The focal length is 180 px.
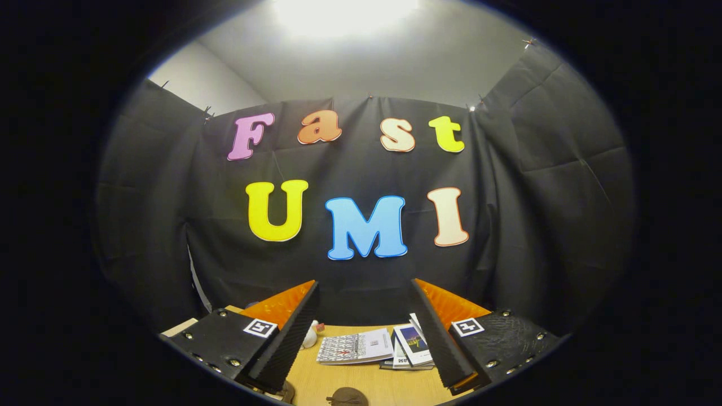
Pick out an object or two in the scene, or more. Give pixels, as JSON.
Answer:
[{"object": "light wooden table", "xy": [361, 383]}]

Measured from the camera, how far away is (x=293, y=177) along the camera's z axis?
77.8 cm

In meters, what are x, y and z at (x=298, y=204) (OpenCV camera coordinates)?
(-0.293, -0.027, 0.763)

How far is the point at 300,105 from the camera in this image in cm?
84.0

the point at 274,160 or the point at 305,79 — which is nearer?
the point at 274,160

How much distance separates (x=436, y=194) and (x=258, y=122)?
41.58 inches

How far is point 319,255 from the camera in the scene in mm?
738

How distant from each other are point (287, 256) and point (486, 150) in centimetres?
114.4

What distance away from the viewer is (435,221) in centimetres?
76.4

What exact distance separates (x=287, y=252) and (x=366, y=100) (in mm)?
986

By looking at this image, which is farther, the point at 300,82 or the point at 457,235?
the point at 300,82

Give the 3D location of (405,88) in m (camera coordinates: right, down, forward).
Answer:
(0.438, -1.588, 1.628)

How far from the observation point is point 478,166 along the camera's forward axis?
0.800 metres

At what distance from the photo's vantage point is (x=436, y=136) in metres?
0.833

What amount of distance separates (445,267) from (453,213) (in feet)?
0.906

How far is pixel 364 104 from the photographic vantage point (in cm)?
85.5

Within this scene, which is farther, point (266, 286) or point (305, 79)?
point (305, 79)

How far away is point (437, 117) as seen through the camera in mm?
855
